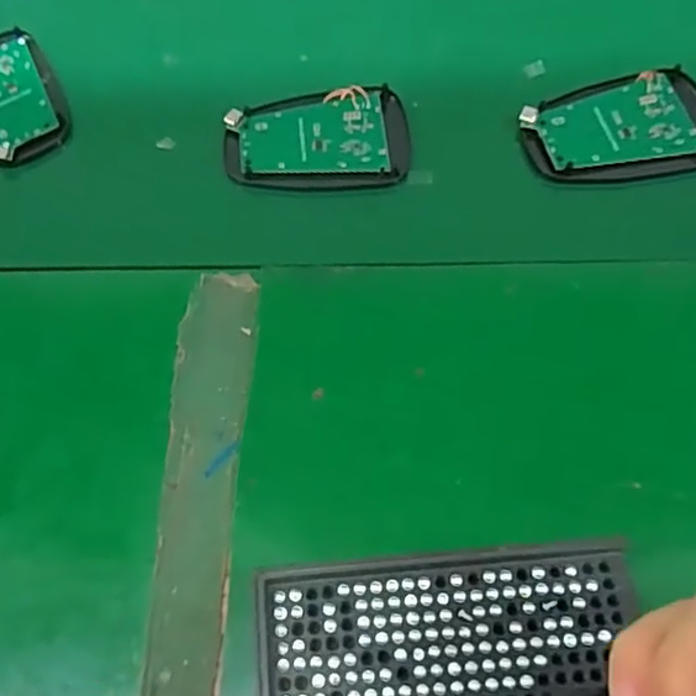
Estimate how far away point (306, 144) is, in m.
0.379
